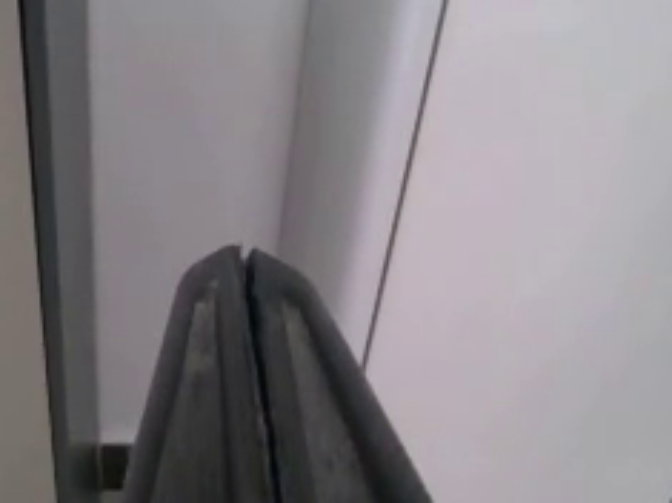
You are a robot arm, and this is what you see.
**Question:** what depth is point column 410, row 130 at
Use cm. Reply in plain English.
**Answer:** Roughly 51.7cm.

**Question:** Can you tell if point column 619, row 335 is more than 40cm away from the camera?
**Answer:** yep

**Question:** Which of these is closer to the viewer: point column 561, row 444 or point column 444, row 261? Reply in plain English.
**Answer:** That's point column 444, row 261.

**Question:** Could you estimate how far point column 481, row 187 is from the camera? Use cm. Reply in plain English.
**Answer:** 55.0cm, roughly.

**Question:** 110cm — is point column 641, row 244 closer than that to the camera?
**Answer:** yep

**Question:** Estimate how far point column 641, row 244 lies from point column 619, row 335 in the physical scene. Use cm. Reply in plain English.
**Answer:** About 7.4cm.

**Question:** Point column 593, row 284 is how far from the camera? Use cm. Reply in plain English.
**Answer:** Close to 61.4cm.

